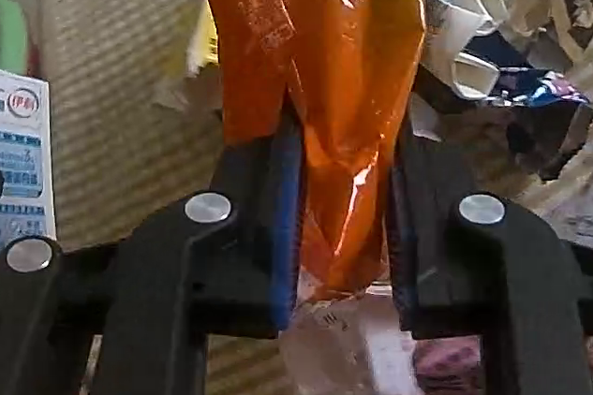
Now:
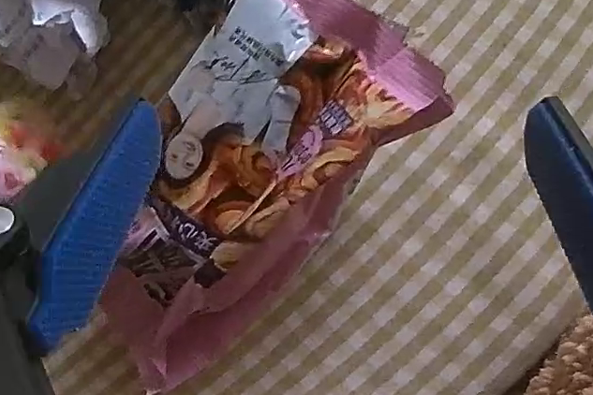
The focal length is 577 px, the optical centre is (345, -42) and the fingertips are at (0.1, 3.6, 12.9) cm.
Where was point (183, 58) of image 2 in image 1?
[508, 192]
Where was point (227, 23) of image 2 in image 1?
out of view
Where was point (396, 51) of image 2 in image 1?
out of view
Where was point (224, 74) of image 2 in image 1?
[585, 230]
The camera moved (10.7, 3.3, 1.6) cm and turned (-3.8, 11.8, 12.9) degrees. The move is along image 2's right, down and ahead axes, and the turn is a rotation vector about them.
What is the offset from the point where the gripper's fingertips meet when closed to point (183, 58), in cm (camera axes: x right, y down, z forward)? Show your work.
In image 1: (508, 192)
Lens distortion: too large to triangulate
Depth ≈ 23.5 cm
Right of the camera ≈ -6.9 cm
Down from the camera ≈ 4.2 cm
Offset = (right, down, depth) − fingertips = (-6.9, 4.2, 23.5) − (0.1, 3.6, 12.9) = (-7.0, 0.6, 10.6) cm
Would the fingertips close on that exact spot? no
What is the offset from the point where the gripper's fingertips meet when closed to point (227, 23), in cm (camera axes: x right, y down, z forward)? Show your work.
In image 1: out of view, so can't triangulate
Depth ≈ 17.4 cm
Right of the camera = (x − centre x) × depth ÷ focal length = (227 − 345) × 17.4 ÷ 577 = -3.6 cm
Down from the camera = (y − centre y) × depth ÷ focal length = (23 − (-42)) × 17.4 ÷ 577 = 2.0 cm
Offset = (right, down, depth) − fingertips = (-3.6, 2.0, 17.4) − (0.1, 3.6, 12.9) = (-3.7, -1.6, 4.5) cm
Would the fingertips close on that exact spot? no
